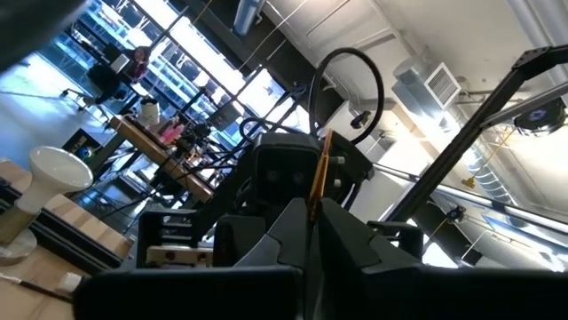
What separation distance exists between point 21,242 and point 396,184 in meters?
4.320

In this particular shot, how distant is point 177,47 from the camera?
12.359ft

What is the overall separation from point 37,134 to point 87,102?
121.5cm

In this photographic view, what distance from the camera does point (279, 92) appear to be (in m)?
4.420

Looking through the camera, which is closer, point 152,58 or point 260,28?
point 152,58

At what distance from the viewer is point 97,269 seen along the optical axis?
21.64 inches

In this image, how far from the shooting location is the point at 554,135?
252.8 centimetres

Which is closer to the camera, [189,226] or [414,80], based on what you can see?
[189,226]

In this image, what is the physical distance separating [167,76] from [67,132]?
1354mm

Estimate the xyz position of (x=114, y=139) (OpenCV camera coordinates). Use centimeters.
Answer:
(-99.5, -13.6, 165.3)

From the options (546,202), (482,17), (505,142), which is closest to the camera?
(482,17)

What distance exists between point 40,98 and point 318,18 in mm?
3338

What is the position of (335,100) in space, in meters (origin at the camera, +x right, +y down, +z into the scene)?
(0.831, -1.025, 4.778)

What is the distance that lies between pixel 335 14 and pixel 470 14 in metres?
1.535

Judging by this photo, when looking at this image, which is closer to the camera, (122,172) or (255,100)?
(122,172)

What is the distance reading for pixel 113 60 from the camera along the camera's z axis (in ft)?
11.104

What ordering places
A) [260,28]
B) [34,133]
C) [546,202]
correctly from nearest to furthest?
1. [34,133]
2. [546,202]
3. [260,28]

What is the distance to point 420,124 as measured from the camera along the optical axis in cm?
360.4

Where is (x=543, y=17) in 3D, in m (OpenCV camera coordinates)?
(1.298, -0.731, 1.436)

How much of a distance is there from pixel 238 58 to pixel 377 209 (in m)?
2.987

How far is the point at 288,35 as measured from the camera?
14.378ft

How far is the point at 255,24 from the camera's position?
4149 mm

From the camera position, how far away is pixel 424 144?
3826 mm
